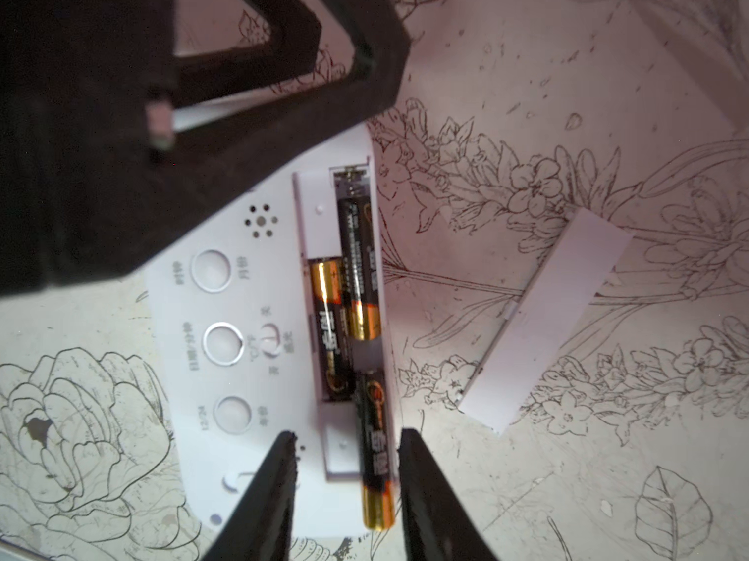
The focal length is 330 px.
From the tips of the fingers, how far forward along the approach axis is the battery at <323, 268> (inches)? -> 1.1 inches
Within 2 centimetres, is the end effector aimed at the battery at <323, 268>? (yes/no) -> no
